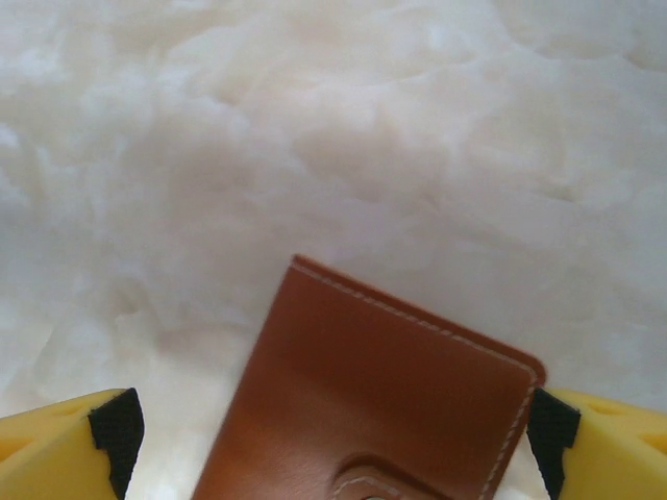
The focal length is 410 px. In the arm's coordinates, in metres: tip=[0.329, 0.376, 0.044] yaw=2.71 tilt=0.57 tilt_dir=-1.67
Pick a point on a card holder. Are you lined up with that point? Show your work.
Card holder: pixel (369, 398)
Going straight down, the gripper lands at: (347, 392)
Gap right in the picture ~ 0.006 m
Gap up in the picture ~ -0.002 m
Picture right, in the arm's axes = (cos(yaw), sin(yaw)) = (cos(2.71), sin(2.71)) = (-0.908, 0.418)
Picture up, in the arm's axes = (-sin(yaw), cos(yaw)) = (-0.418, -0.908)
Move = gap right * picture right + gap up * picture up = 0.006 * (-0.908, 0.418) + (-0.002) * (-0.418, -0.908) = (-0.005, 0.004) m
Goal = tip + move = (0.329, 0.376) + (-0.005, 0.004) = (0.324, 0.380) m
Distance to move = sqrt((-0.005)**2 + 0.004**2) = 0.006 m
Lined up (within 0.02 m)? 0.006 < 0.02, so yes
